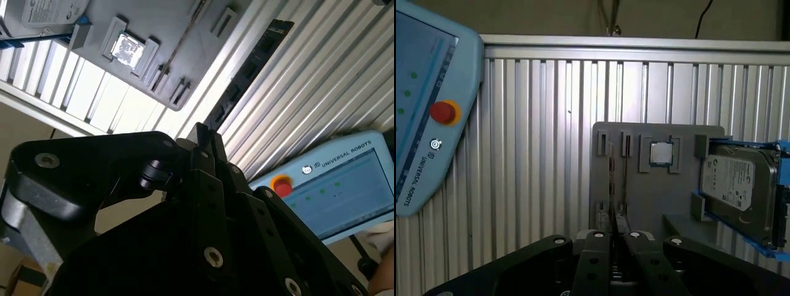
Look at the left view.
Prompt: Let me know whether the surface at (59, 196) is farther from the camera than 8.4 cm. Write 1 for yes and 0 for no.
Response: 0

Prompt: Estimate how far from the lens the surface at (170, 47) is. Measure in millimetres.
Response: roughly 329 mm

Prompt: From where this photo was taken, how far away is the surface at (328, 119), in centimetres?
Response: roughly 39.5 cm

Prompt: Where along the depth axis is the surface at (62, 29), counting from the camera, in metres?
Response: roughly 0.269 m

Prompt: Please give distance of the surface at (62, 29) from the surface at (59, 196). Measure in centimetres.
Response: roughly 27.6 cm

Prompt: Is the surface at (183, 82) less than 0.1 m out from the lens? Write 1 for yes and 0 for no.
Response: 0

